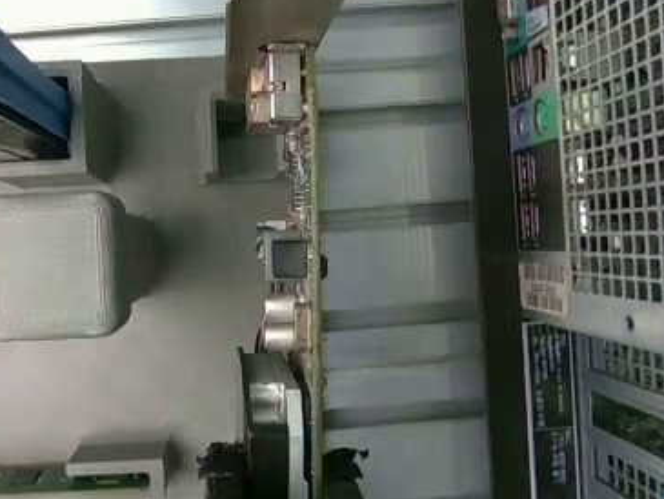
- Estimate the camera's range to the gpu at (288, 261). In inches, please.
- 6.1 inches
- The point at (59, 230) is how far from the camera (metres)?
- 0.134 metres
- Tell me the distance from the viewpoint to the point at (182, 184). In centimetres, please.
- 27.6 centimetres
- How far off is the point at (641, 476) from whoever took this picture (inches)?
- 9.8 inches
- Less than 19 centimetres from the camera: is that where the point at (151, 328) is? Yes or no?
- No
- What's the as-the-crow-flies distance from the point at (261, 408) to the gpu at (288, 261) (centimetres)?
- 3.3 centimetres
